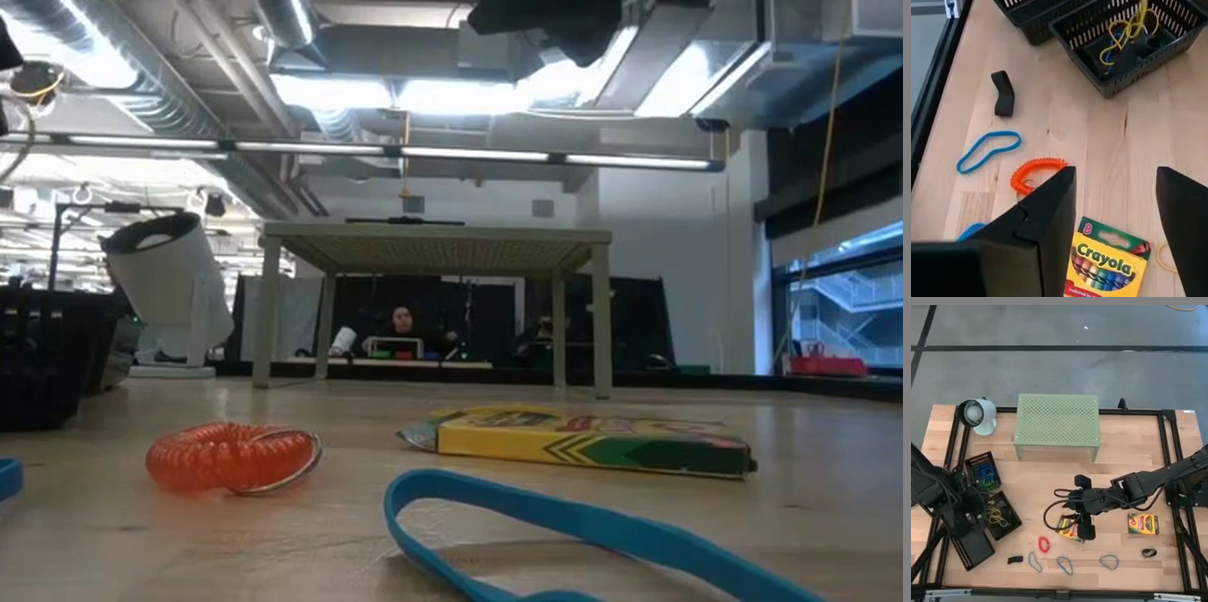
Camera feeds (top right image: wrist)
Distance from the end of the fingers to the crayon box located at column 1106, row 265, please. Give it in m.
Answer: Roughly 0.187 meters.
